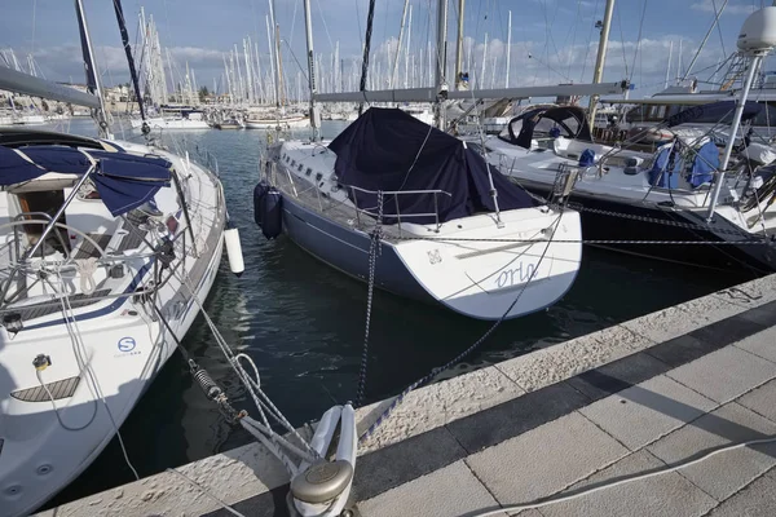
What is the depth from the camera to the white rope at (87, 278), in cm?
385.2
